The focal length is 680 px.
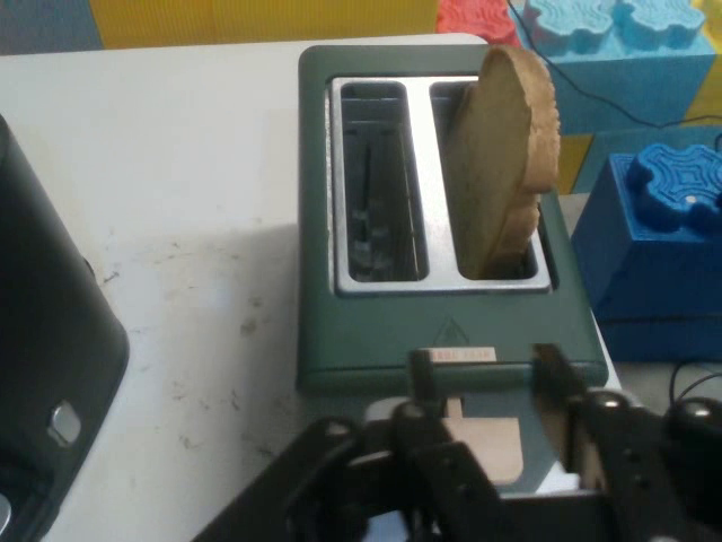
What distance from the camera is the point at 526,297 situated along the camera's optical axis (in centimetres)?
29.0

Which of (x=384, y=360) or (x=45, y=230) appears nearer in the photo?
(x=384, y=360)

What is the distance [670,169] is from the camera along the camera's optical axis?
0.876 meters

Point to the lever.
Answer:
(485,440)

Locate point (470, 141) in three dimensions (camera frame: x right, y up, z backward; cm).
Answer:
(5.6, 6.7, -35.4)

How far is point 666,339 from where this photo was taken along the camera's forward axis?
3.418ft

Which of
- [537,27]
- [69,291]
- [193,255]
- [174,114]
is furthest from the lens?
[537,27]

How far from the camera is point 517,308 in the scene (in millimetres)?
286

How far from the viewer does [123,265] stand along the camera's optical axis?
0.486 m

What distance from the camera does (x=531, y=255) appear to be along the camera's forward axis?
1.007 ft

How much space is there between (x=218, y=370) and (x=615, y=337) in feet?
2.504

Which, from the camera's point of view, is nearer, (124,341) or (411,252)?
(411,252)

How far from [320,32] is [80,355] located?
1.566ft

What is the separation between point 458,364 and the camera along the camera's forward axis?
270 mm

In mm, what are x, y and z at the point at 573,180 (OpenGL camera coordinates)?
(393, 167, -1273)

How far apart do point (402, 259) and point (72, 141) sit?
336 mm

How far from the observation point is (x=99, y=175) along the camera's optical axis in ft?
1.760

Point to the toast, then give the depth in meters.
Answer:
(508, 146), 0.304 meters

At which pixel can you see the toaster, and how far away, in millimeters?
(337, 339), 274 millimeters

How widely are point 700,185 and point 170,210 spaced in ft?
2.183
